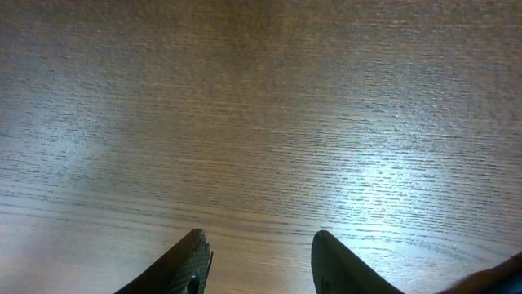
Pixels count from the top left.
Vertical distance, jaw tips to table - 2.7 inches.
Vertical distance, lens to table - 5.1 inches.
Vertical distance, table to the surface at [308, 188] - 0.0 inches.
